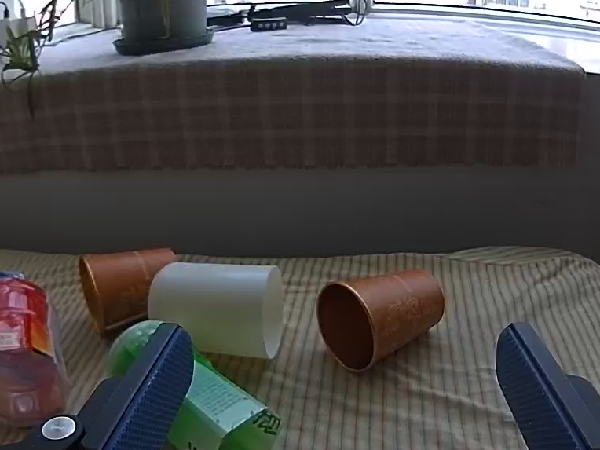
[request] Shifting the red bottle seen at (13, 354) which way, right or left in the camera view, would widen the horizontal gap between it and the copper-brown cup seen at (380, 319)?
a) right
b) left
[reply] b
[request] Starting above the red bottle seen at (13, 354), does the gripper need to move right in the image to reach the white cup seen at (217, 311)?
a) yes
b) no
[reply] a
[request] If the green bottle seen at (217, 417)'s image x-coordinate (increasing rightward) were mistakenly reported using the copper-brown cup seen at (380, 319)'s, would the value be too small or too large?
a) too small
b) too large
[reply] b
